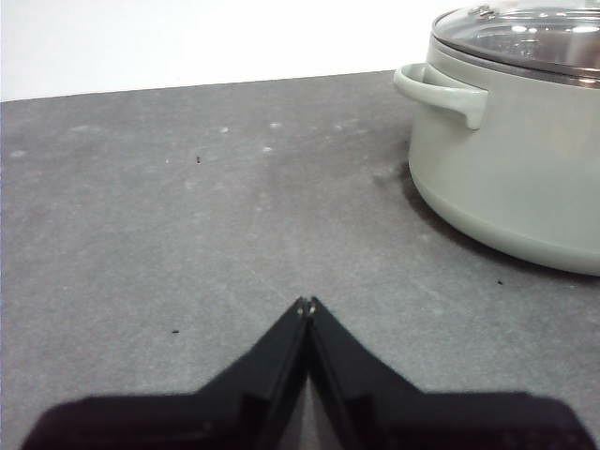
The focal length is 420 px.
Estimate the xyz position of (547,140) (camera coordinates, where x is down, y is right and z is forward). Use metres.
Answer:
(-0.048, 0.134, 0.240)

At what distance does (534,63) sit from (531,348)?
0.161 meters

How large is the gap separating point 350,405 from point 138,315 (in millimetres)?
239

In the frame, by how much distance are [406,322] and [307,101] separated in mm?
424

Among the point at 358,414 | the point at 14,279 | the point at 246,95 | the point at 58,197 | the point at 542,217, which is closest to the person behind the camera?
the point at 358,414

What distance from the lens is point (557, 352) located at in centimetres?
24.6

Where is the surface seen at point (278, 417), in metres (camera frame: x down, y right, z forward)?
(0.037, -0.005, 0.083)

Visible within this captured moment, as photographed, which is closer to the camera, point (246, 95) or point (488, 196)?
point (488, 196)

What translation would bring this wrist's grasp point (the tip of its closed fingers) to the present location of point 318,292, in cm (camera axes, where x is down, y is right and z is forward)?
(1.9, 0.8, 15.9)

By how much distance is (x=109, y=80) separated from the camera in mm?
681

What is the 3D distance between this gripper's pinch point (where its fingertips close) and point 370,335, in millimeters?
139

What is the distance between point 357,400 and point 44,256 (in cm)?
33.8

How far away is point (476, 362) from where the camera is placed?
242mm

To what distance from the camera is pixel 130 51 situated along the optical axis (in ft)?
2.177

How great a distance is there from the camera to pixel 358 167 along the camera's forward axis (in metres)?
0.441

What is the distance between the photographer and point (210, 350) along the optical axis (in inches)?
9.97

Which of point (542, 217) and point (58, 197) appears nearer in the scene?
point (542, 217)

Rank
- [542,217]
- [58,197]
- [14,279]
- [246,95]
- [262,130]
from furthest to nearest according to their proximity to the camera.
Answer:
1. [246,95]
2. [262,130]
3. [58,197]
4. [14,279]
5. [542,217]

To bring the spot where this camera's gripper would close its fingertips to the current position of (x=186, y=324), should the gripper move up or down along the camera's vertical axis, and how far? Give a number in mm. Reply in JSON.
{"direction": "down", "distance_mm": 36}

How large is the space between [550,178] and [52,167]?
466 millimetres

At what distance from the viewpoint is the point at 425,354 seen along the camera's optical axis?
0.247 metres

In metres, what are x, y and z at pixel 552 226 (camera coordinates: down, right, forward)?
(0.001, 0.148, 0.259)

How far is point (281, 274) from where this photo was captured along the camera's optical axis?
1.010 ft

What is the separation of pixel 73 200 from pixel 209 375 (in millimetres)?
255

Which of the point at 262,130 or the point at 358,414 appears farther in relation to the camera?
the point at 262,130

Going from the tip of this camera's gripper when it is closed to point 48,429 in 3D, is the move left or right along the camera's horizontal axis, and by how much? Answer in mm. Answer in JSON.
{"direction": "left", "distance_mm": 32}

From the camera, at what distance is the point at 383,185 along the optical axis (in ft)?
1.345
